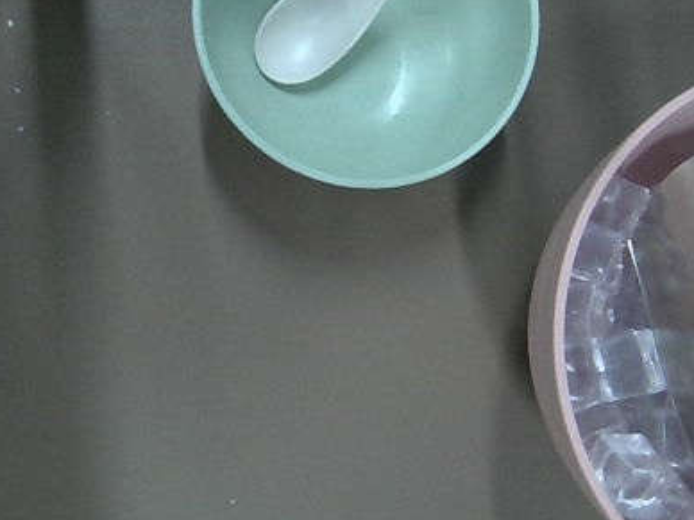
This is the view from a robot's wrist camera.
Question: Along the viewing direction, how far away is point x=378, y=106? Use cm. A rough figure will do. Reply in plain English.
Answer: The camera sees point x=378, y=106 at a depth of 37 cm.

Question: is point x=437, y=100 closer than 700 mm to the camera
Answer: yes

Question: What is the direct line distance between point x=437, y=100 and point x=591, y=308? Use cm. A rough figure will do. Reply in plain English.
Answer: In the real scene, point x=437, y=100 and point x=591, y=308 are separated by 11 cm, point to point.

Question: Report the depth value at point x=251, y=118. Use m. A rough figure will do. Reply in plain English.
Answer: The distance from the camera to point x=251, y=118 is 0.33 m.

